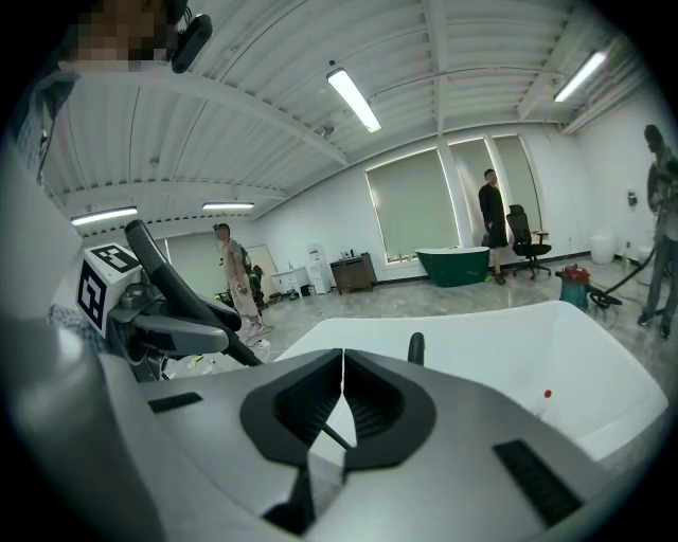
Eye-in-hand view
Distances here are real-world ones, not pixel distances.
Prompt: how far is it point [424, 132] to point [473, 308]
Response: 3.12 m

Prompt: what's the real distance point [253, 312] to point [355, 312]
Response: 1.69 m

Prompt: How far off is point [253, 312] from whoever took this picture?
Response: 2.43 m

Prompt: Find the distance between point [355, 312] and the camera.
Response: 2.48 m

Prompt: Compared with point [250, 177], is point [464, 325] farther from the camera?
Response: no

